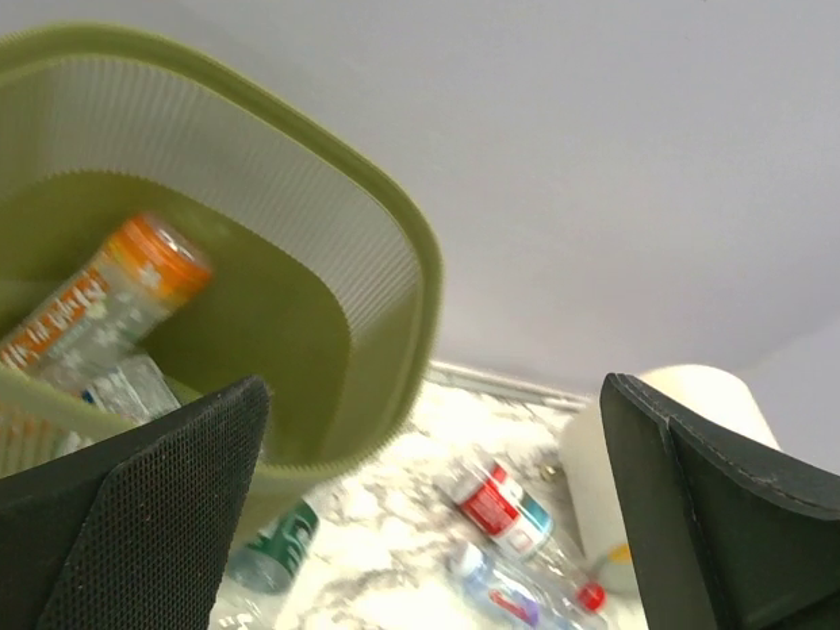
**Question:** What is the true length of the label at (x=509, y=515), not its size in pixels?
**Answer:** approx. 8.7 centimetres

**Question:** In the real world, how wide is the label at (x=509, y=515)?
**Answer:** approx. 6.0 centimetres

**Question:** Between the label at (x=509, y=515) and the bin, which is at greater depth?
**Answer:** the label

